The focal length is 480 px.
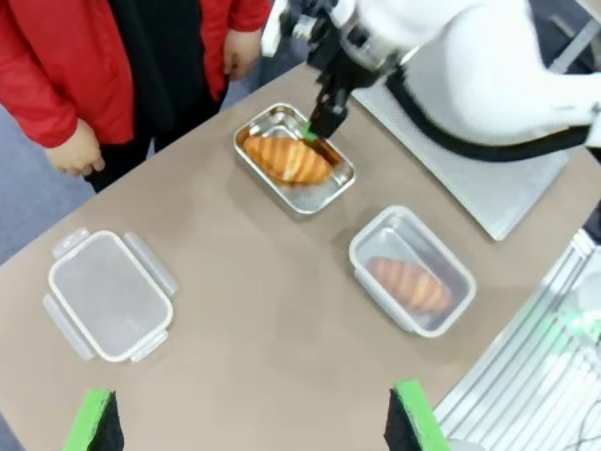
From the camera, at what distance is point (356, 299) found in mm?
737

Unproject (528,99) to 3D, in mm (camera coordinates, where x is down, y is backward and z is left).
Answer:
(-127, -435, -228)

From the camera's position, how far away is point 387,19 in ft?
1.473

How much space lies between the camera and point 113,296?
0.671 metres

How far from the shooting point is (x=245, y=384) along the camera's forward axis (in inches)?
25.96

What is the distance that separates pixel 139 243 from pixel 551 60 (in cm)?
259.7

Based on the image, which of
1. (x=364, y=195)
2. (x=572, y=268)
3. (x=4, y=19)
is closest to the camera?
(x=4, y=19)

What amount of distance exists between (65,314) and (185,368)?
0.199m

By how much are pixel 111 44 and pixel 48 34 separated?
9.5 cm

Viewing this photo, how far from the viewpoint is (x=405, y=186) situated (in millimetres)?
831

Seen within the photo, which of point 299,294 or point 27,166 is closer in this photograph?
point 299,294

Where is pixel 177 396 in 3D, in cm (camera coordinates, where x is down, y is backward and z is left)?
(24.1, -63.6, 17.1)

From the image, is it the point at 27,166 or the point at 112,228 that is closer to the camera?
the point at 112,228

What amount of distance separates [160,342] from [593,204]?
0.892 metres

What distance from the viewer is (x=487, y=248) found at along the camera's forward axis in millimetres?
813

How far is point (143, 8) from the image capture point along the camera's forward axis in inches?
22.19

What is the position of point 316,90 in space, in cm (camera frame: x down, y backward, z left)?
(-25.2, -88.0, -3.3)

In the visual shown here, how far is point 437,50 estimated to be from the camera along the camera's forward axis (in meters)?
0.981

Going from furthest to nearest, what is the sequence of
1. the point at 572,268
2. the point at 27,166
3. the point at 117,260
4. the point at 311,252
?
the point at 27,166, the point at 572,268, the point at 311,252, the point at 117,260

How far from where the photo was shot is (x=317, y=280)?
0.738 meters

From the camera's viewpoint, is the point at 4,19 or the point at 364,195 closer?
the point at 4,19

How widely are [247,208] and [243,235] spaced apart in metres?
0.046

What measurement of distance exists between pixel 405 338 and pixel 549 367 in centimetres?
42.0
